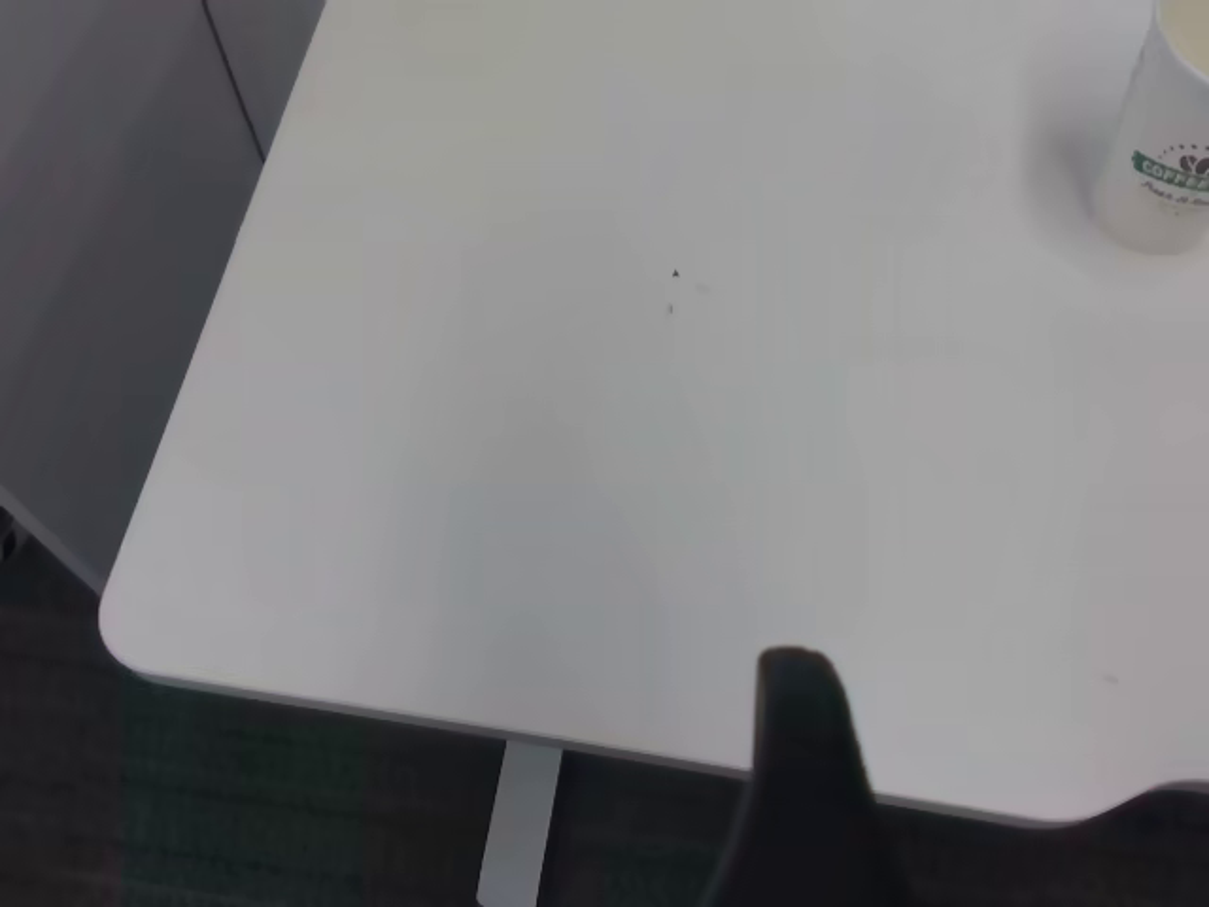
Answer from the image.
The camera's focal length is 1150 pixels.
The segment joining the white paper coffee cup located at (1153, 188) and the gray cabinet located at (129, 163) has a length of 74.2 centimetres.
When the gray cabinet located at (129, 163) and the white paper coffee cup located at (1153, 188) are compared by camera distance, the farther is the gray cabinet.
